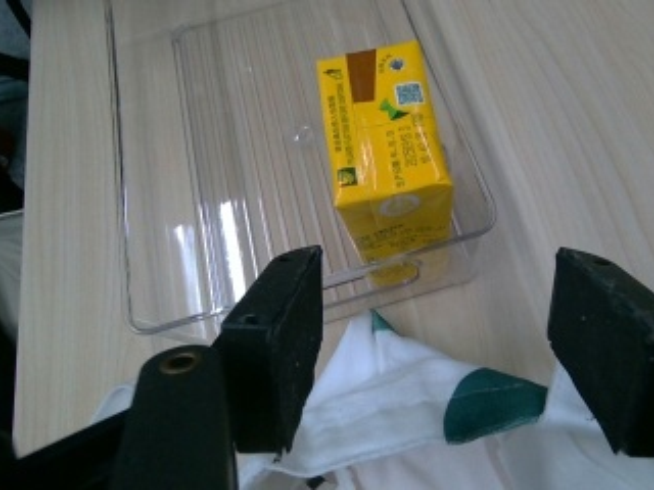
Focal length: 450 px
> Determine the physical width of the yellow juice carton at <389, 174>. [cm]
3.7 centimeters
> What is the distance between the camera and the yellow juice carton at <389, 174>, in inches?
5.8 inches
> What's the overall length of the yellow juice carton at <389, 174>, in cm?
8.0 centimeters
